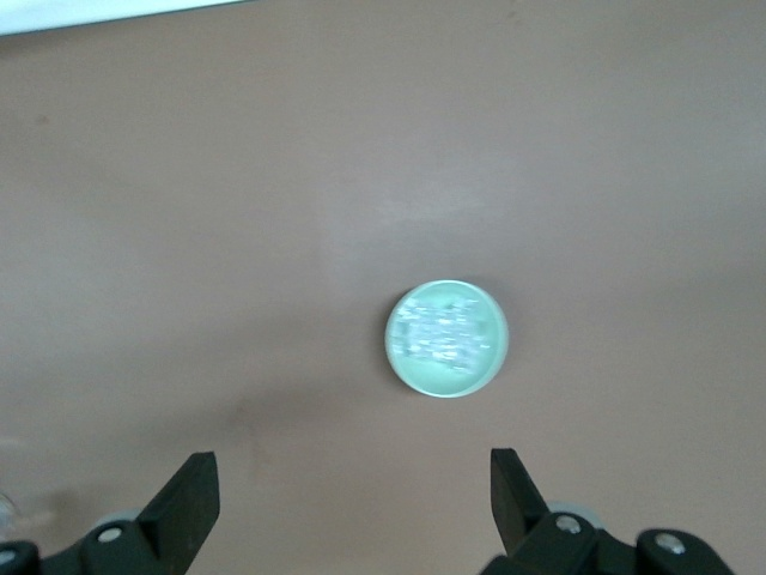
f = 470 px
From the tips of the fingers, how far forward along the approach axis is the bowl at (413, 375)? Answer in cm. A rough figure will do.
37

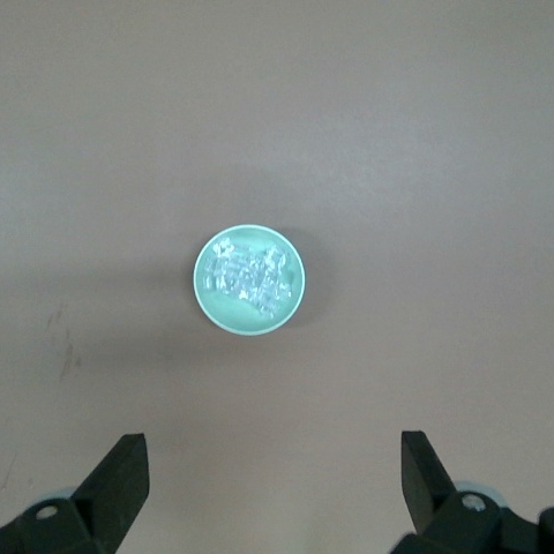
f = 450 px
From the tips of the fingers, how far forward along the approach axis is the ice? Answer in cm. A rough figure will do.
41

